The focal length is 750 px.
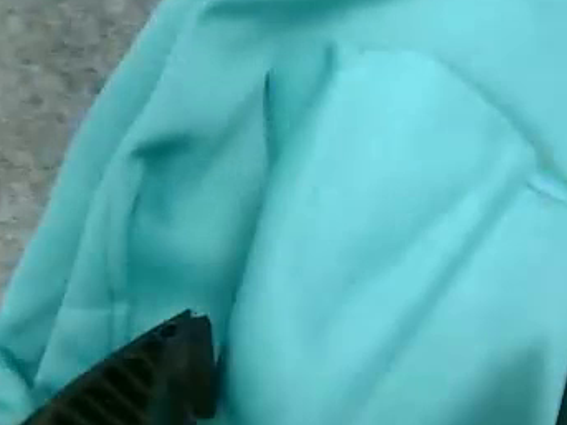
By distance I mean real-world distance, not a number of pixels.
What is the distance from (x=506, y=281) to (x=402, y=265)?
2.0 centimetres

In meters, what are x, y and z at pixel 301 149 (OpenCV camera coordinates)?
(0.003, -0.011, 0.134)

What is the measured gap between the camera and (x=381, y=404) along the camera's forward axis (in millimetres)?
138

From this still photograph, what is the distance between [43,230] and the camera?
14.1 cm

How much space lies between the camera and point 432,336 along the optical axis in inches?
5.46

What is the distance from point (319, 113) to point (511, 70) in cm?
3.5

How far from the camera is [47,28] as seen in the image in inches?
5.44

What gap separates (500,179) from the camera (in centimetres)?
13.9

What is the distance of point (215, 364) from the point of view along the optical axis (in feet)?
0.45

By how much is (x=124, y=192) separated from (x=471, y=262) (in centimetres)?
6.4

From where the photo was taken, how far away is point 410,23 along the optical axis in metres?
0.13

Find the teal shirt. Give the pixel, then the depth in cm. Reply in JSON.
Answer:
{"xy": [445, 174], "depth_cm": 13.7}

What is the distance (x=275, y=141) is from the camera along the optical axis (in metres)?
0.14

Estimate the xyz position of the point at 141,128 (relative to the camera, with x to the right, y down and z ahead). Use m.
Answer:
(-0.025, -0.015, 0.131)
